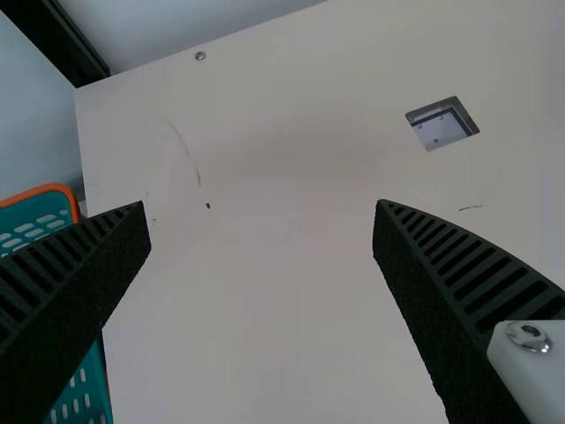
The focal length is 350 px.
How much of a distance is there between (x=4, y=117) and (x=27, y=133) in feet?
0.129

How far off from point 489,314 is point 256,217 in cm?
28.2

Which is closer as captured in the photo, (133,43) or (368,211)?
(368,211)

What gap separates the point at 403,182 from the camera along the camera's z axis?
1.115ft

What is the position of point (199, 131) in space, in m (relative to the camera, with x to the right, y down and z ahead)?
(-0.094, -0.085, 0.389)

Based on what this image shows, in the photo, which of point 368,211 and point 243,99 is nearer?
point 368,211

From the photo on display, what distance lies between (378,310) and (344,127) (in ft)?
0.622

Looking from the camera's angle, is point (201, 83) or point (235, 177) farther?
point (201, 83)

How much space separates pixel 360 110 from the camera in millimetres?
376

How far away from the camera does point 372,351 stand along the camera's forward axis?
28.8cm

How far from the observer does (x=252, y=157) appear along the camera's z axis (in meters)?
0.369

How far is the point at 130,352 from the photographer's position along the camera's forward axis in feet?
1.017

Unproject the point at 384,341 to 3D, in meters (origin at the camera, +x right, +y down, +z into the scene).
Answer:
(0.086, 0.114, 0.290)

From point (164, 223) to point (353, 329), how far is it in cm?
21.0

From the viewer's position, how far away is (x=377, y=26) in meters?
0.416

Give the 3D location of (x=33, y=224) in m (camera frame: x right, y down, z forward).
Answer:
(-0.348, 0.026, 0.477)

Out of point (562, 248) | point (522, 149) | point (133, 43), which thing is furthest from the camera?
point (133, 43)

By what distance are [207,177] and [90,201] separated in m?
0.133

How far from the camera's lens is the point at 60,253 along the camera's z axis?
3.51 inches

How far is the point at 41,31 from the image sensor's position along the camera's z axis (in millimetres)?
364

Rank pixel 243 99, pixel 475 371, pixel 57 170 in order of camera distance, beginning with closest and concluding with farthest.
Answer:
pixel 475 371 → pixel 243 99 → pixel 57 170

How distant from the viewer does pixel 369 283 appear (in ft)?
1.012

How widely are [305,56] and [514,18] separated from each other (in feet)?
0.810
